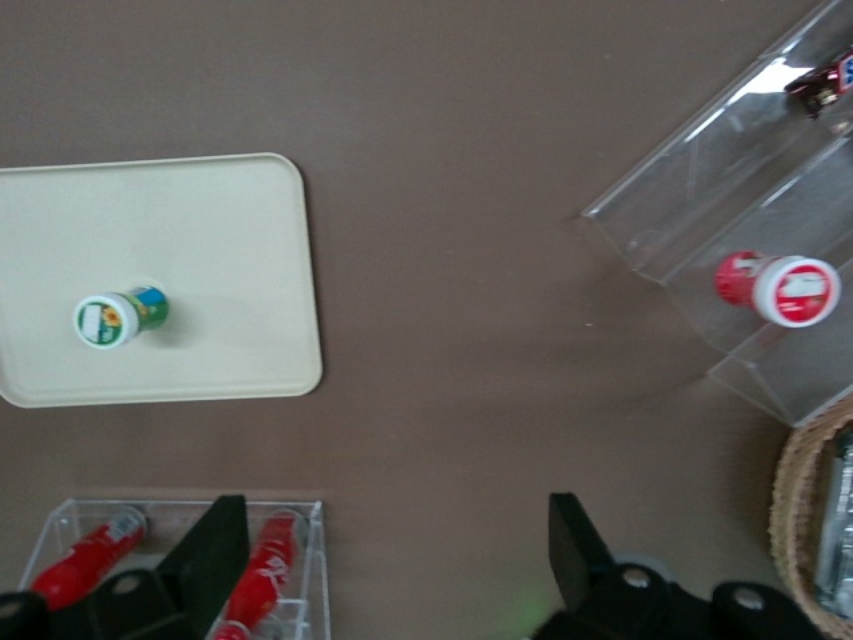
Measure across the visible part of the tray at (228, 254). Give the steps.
True size: about 27.1 cm
Edge pixels: (152, 162), (162, 402)
Size in the image = sqrt((162 - 152)^2 + (402 - 162)^2) = 240 px
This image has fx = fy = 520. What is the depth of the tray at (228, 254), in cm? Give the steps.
Depth = focal length * true size / size in the image = 520 * 27.1 / 240 = 58.7 cm
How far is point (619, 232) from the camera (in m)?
0.55
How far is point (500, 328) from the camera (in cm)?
57.7
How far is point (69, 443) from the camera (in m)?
0.61
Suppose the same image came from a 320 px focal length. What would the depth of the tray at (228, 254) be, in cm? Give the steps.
Depth = focal length * true size / size in the image = 320 * 27.1 / 240 = 36.1 cm
